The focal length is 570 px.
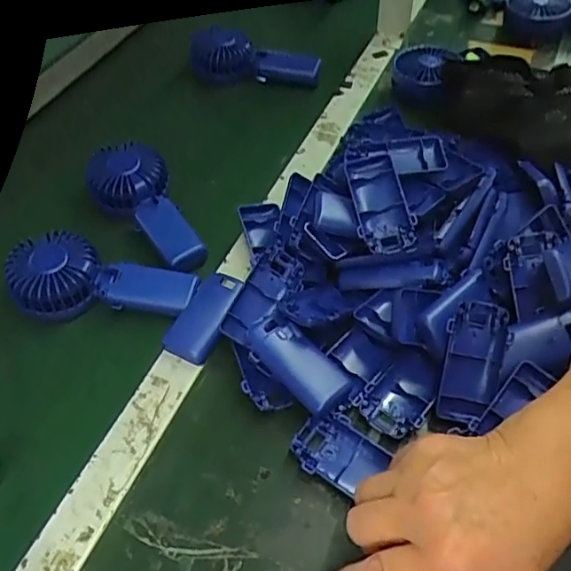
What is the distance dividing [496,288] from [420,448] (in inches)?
7.49

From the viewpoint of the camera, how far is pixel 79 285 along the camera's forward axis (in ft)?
1.692

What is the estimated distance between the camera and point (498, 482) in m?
0.298

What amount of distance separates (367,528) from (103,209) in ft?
1.367

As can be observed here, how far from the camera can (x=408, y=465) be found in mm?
325

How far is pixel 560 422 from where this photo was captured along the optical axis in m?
0.318

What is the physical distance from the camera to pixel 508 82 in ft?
1.772

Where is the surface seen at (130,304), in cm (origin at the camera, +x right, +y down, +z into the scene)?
(-14.1, 1.7, 52.1)

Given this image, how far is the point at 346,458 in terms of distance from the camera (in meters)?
0.431

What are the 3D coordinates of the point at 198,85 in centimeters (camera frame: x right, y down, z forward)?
(-10.9, -24.9, 71.1)

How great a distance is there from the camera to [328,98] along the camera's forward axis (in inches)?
25.50

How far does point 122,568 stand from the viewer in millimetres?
393

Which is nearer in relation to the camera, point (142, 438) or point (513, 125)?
point (142, 438)

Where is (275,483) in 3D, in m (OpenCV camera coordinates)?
(-0.008, 0.148, 0.425)

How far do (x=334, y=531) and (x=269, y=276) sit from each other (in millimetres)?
212

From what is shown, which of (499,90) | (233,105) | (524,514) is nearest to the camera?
(524,514)

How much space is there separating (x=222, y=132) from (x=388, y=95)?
0.216 m

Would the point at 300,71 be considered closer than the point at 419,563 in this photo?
No

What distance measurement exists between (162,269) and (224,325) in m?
0.102

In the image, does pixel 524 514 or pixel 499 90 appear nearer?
pixel 524 514

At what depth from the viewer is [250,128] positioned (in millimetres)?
705

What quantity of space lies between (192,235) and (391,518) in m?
0.337

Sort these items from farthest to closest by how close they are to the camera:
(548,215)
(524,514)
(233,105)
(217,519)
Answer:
1. (233,105)
2. (548,215)
3. (217,519)
4. (524,514)
